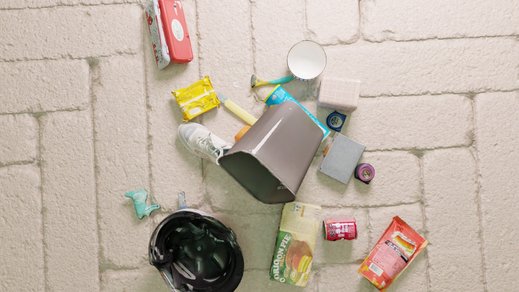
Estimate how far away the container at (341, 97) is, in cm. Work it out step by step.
Opposite edges: (319, 90), (359, 97)
Real size parallel to the image plane ≈ 11.9 cm
Size in the image = √((359 − 319)² + (97 − 90)²) = 41 px
Focal length ≈ 370 px
Distance = focal length × real size / size in the image = 370 × 11.9 / 41 = 107.4 cm
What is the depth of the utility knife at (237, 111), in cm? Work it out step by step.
Opposite edges: (217, 95), (255, 122)
Real size parallel to the image plane ≈ 14.4 cm
Size in the image = √((255 − 217)² + (122 − 95)²) = 47 px
Distance = focal length × real size / size in the image = 370 × 14.4 / 47 = 113.4 cm
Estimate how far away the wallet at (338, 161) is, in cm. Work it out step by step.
Opposite edges: (350, 139), (331, 177)
Real size parallel to the image plane ≈ 13.0 cm
Size in the image = √((350 − 331)² + (177 − 139)²) = 42 px
Distance = focal length × real size / size in the image = 370 × 13.0 / 42 = 114.5 cm
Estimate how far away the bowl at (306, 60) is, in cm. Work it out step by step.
Opposite edges: (306, 40), (306, 80)
Real size parallel to the image plane ≈ 12.2 cm
Size in the image = 80 − 40 = 40 px
Distance = focal length × real size / size in the image = 370 × 12.2 / 40 = 112.8 cm
